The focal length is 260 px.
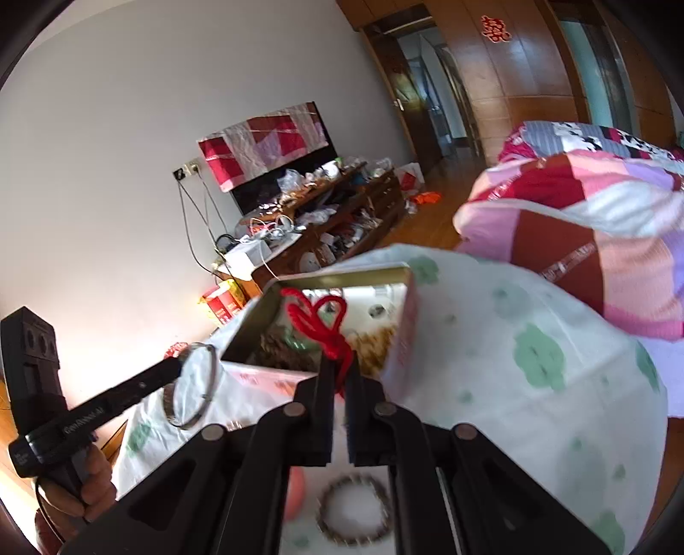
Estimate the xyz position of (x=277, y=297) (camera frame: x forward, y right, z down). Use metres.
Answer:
(0.373, -0.081, 0.007)

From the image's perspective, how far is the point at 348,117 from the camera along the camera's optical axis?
1.982 metres

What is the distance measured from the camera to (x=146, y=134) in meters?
0.999

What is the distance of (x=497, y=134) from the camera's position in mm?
1986

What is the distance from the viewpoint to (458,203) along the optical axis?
187.5 cm

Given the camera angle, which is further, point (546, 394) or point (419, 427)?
point (546, 394)

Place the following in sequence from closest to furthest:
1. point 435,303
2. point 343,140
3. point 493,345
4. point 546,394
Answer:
point 546,394 < point 493,345 < point 435,303 < point 343,140

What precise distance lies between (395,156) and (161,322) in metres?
2.634

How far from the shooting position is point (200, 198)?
1.320 metres

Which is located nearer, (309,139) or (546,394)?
(546,394)

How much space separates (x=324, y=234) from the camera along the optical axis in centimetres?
154.2

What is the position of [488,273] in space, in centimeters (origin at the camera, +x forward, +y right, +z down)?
(26.4, 17.9, -2.1)

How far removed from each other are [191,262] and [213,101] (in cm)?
106.6

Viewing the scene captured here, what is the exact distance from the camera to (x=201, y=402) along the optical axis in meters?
0.287

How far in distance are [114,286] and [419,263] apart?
1497mm

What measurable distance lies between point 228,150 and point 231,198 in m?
0.319

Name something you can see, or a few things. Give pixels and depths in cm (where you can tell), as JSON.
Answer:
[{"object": "bead bracelet", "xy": [355, 509]}, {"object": "red knotted cord", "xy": [323, 320]}, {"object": "open pink tin box", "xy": [402, 342], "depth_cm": 21.2}]

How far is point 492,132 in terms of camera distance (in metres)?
2.016
